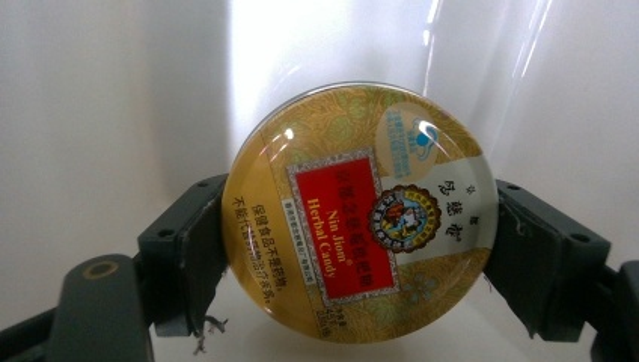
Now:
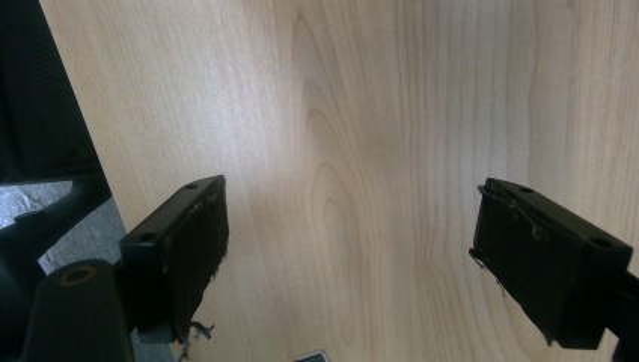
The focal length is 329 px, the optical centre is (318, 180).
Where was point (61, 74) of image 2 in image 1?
out of view
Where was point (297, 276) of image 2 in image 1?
out of view
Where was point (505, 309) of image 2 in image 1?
out of view
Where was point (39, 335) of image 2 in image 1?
on the gripper
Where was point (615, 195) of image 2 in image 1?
out of view
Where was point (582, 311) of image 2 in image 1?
on the gripper
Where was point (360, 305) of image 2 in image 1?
out of view
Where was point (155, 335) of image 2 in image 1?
on the gripper
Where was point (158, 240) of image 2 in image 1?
on the gripper
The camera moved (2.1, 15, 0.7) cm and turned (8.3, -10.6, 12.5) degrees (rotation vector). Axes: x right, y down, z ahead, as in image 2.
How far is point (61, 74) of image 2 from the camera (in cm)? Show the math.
Same point in image 1: out of view, so can't triangulate
Depth by eye ≈ 21.5 cm
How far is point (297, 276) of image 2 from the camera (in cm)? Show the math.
Same point in image 1: out of view, so can't triangulate
Depth by eye ≈ 20.5 cm
